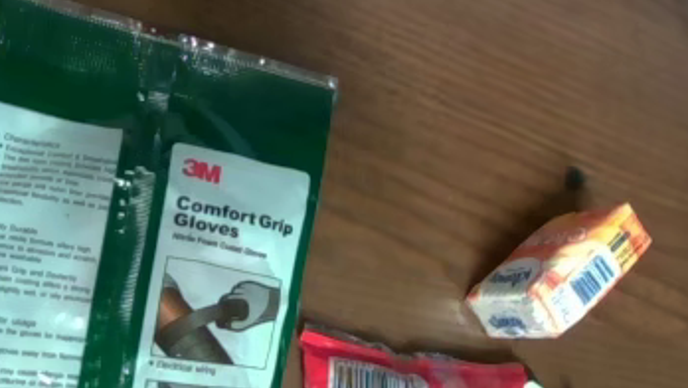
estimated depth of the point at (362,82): 31.5 cm
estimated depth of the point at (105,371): 23.5 cm
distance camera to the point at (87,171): 24.6 cm
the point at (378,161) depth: 31.1 cm
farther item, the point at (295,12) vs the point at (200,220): the point at (295,12)
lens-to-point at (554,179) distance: 35.2 cm
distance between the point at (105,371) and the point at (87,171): 7.7 cm
